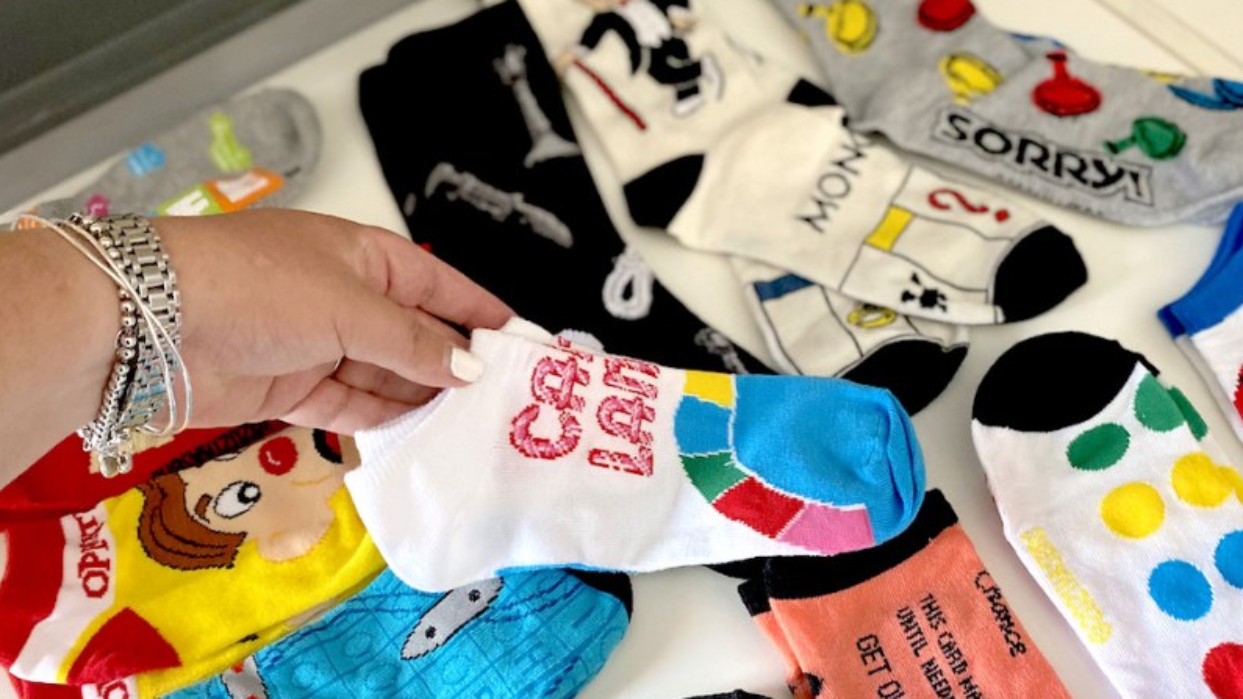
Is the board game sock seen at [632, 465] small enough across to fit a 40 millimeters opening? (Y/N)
N
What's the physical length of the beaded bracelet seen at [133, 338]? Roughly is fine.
Probably 70 millimeters.
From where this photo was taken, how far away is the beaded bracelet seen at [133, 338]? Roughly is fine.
Its depth is about 501 millimeters.
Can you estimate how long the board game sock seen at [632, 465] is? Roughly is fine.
It comes to about 191 millimeters.
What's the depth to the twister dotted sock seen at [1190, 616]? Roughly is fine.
Its depth is about 580 millimeters.
